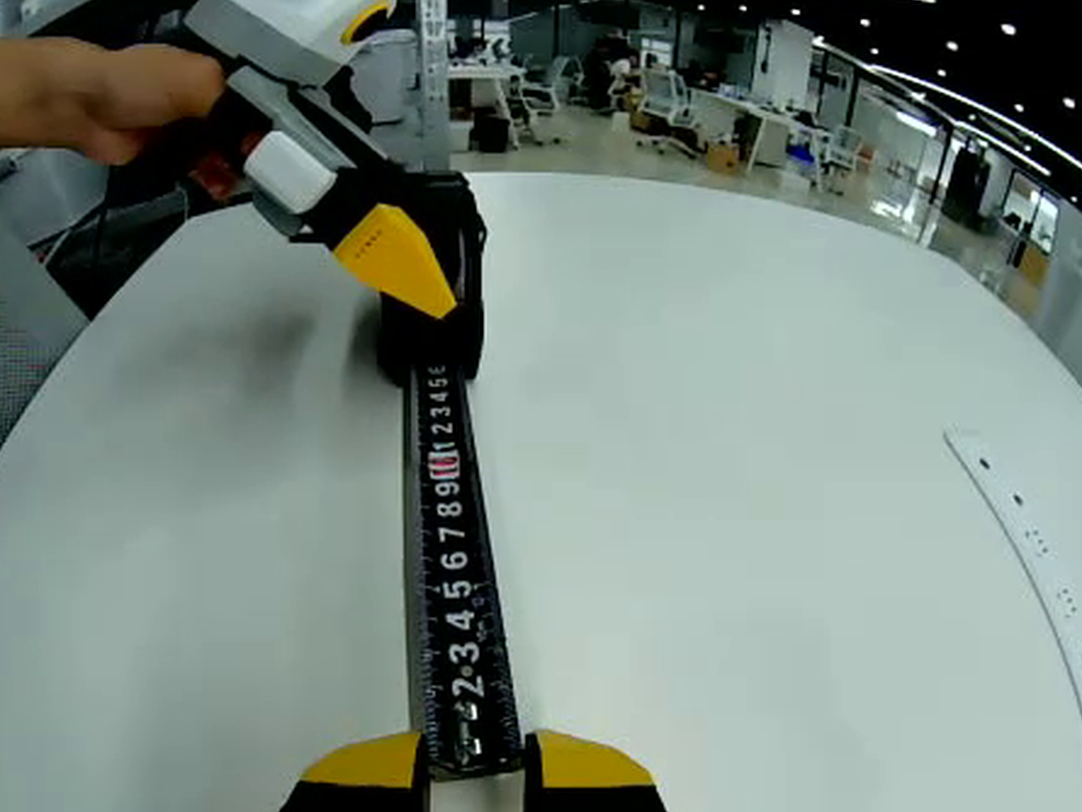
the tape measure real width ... 0.9 inches
